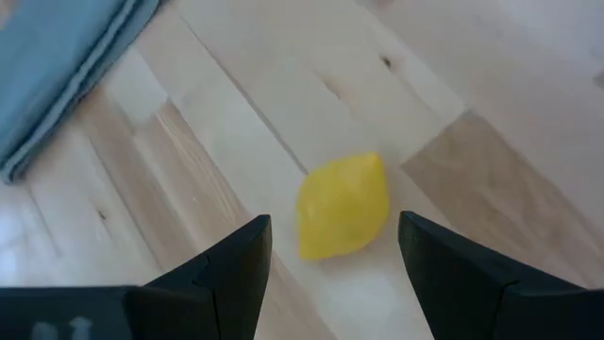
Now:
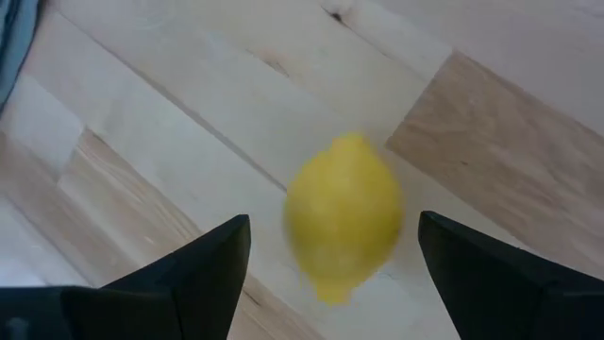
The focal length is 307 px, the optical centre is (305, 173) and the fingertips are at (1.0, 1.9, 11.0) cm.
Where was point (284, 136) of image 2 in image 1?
[323, 141]
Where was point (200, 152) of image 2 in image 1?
[253, 137]
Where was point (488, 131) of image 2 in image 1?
[482, 175]
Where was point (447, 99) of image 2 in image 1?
[456, 143]
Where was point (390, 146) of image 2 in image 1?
[403, 168]
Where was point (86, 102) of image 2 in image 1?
[174, 79]
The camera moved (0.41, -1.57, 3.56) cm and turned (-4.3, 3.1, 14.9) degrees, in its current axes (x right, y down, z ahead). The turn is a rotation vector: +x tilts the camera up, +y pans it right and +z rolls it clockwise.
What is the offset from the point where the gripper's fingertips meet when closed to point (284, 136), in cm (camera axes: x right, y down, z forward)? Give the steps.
Match in image 1: (323, 141)
Lens distortion: small
With the camera's turn undone = (323, 141) rotated by (4.3, -3.1, -14.9) degrees = (295, 116)
Parallax in y = 116 - 136 = -20 px
Pixels from centre = 116 - 173 = -57 px
Depth = (focal length * move down - pixels from centre * move ahead) / parallax = (307 * (-1.57) - (-57) * 3.56) / (-20) = (-481.99 - (-202.92)) / (-20) = -279.07 / (-20) = 14.0 cm
Right of the camera = (x - centre x) * depth / focal length = (284 - 305) * 14.0 / 307 = -1.0 cm
Down from the camera = (y - centre y) * depth / focal length = (136 - 173) * 14.0 / 307 = -1.7 cm
From the fingertips = (right, down, depth) - fingertips = (-1.0, -1.7, 14.0) - (1.0, 1.9, 11.0) = (-2.0, -3.6, 3.0) cm
Between the fingers? no
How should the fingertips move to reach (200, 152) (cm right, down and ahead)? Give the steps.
Match in image 1: (253, 137)
Lens distortion: small
With the camera's turn undone = (253, 137) rotated by (4.3, -3.1, -14.9) degrees = (225, 130)
Parallax in x = 225 - 200 = 25 px
Pixels from centre = 225 - 305 = -80 px
Depth = (focal length * move right - pixels from centre * move ahead) / parallax = (307 * 0.41 - (-80) * 3.56) / 25 = (125.87 - (-284.8)) / 25 = 410.67 / 25 = 16.4 cm
Right of the camera = (x - centre x) * depth / focal length = (200 - 305) * 16.4 / 307 = -5.6 cm
Down from the camera = (y - centre y) * depth / focal length = (152 - 173) * 16.4 / 307 = -1.1 cm
From the fingertips = (right, down, depth) - fingertips = (-5.6, -1.1, 16.4) - (1.0, 1.9, 11.0) = (-6.6, -3.0, 5.4) cm
Between the fingers? no
